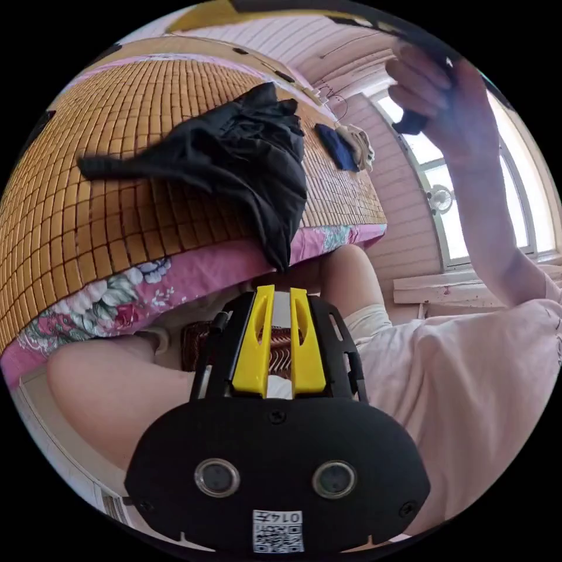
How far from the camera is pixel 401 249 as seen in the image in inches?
56.44

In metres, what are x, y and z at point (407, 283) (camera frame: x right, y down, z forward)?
(1.254, -0.041, 1.383)

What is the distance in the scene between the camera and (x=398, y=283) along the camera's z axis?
147.4 centimetres

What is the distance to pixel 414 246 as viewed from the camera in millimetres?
1322

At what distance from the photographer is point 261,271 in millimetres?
323

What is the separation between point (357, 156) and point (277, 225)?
841 mm

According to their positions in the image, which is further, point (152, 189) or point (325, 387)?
point (152, 189)

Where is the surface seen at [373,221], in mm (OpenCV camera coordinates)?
(494, -359, 779)

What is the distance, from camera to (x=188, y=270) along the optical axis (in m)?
0.216

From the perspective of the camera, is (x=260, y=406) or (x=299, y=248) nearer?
(x=260, y=406)

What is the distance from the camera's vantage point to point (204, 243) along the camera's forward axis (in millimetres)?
224

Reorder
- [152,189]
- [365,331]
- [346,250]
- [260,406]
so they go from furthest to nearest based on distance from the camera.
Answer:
[346,250] → [365,331] → [152,189] → [260,406]

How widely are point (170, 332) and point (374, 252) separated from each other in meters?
1.943

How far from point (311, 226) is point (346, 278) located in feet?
0.552

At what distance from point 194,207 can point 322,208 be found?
36.1cm

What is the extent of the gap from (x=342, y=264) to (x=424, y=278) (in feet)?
4.540

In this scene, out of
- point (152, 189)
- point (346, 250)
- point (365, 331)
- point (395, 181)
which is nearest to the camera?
point (152, 189)

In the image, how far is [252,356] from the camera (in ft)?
0.236

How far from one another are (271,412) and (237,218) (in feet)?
0.912

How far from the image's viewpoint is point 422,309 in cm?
122.6

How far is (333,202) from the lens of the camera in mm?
502

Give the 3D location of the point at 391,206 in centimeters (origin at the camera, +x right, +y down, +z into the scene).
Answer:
(109.9, -82.3, 134.4)
